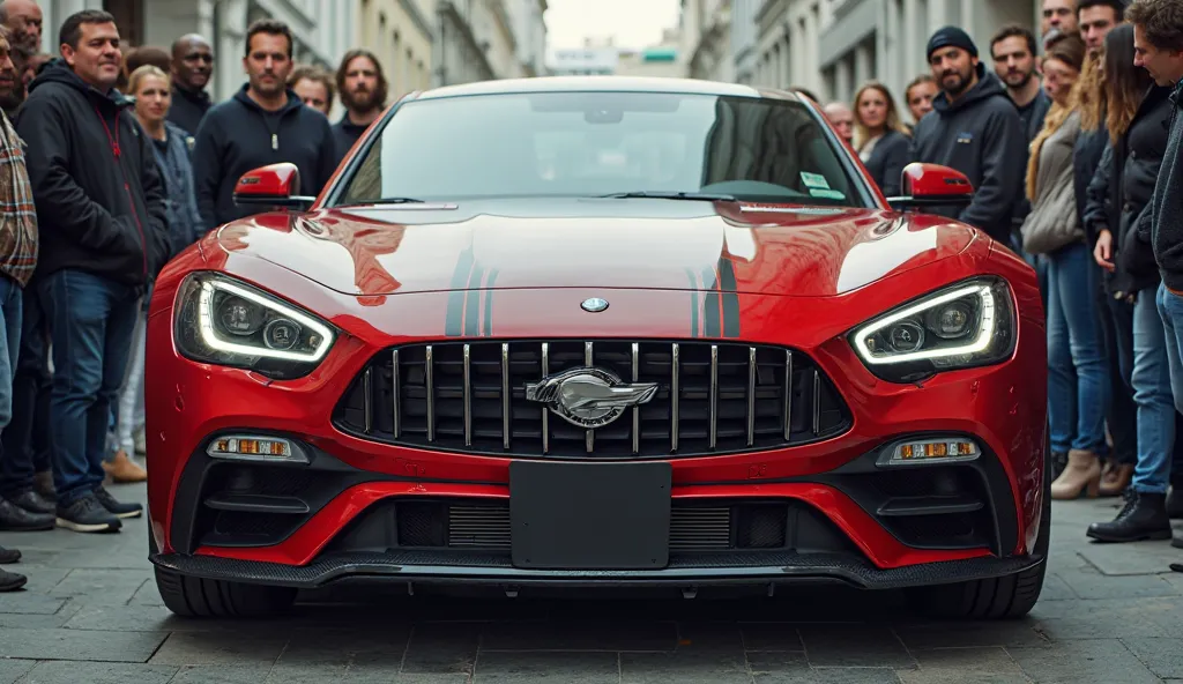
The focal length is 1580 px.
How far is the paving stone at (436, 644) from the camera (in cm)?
381.2
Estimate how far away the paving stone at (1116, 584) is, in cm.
462.5
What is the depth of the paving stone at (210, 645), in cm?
382.8
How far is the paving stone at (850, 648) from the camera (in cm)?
380.5
